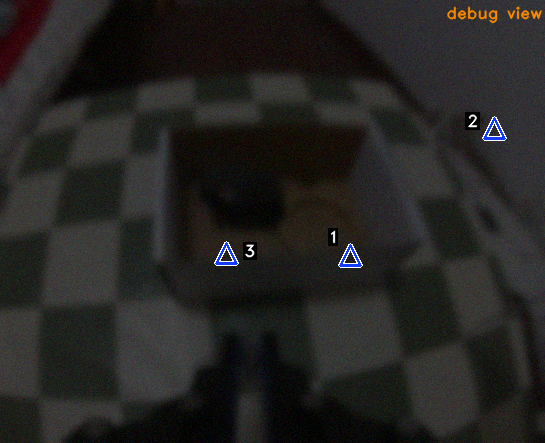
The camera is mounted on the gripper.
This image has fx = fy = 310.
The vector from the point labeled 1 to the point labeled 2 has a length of 92.0 cm.
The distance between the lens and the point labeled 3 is 24.9 cm.
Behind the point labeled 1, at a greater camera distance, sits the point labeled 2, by 56.3 cm.
